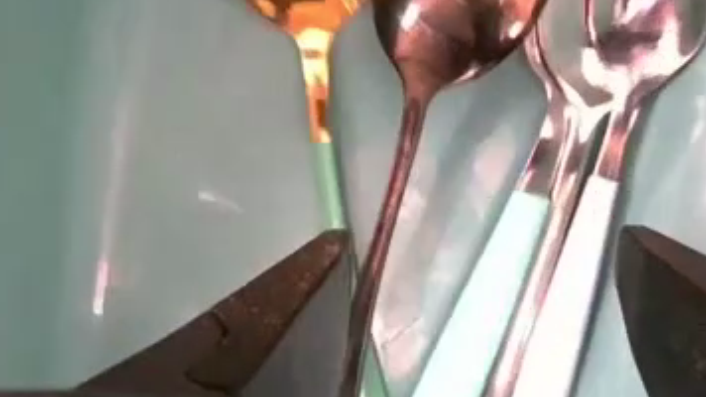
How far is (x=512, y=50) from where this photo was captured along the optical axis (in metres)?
0.149

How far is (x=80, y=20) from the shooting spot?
179 mm

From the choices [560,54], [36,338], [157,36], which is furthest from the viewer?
[36,338]

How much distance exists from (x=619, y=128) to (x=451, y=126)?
4.5cm

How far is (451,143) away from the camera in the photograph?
6.94 inches

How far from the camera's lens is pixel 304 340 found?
0.266 feet

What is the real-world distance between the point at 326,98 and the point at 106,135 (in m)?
0.068

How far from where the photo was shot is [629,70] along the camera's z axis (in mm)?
155

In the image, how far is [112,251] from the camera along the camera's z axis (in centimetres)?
20.7

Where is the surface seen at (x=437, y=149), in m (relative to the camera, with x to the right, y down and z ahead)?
(0.024, -0.014, 0.177)

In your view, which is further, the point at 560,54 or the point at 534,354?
the point at 534,354

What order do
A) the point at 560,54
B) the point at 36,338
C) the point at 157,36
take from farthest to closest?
the point at 36,338, the point at 157,36, the point at 560,54

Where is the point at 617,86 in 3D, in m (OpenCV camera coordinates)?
(0.068, -0.029, 0.157)

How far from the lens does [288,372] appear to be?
0.076 m

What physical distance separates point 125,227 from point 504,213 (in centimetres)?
11.3

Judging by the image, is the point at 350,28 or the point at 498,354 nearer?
the point at 350,28

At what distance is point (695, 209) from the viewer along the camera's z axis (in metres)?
0.174

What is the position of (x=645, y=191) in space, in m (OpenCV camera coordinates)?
(0.083, -0.002, 0.174)

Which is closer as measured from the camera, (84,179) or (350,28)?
(350,28)

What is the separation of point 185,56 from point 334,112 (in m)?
0.045

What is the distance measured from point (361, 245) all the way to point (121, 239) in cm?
7.4

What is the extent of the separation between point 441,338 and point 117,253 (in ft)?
0.333

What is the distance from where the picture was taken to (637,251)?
9.4 cm
